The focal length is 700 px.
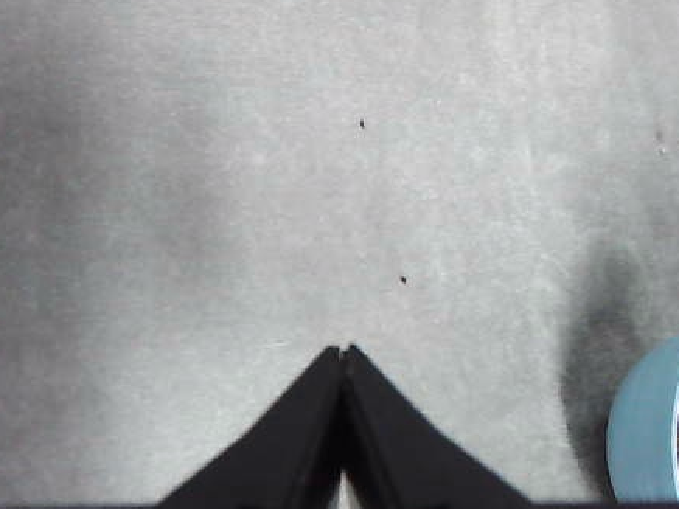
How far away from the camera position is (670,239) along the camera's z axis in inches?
15.36

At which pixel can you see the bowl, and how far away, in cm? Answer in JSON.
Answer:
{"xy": [644, 419], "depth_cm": 28.7}

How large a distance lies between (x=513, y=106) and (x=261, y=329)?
0.180 meters

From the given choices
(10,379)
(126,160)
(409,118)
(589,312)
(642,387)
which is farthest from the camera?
(589,312)

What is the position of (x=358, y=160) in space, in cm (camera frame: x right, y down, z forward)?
(0.8, -4.2, 31.6)

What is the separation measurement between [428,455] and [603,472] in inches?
11.10

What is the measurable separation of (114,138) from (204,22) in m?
0.067

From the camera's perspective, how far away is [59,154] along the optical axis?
10.27 inches

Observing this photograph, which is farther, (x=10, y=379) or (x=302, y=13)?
(x=302, y=13)

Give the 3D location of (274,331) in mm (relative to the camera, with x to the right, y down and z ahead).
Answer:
(-26, 31, 282)

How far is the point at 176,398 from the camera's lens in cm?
26.1

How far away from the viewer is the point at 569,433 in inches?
13.12

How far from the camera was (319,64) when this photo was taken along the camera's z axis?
31.7 cm

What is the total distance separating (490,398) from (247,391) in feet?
0.371

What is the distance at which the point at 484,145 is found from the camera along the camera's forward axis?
34.8 centimetres

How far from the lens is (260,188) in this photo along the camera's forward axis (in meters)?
0.293

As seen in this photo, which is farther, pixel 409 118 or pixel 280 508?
pixel 409 118

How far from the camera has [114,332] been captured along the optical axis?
0.257 m
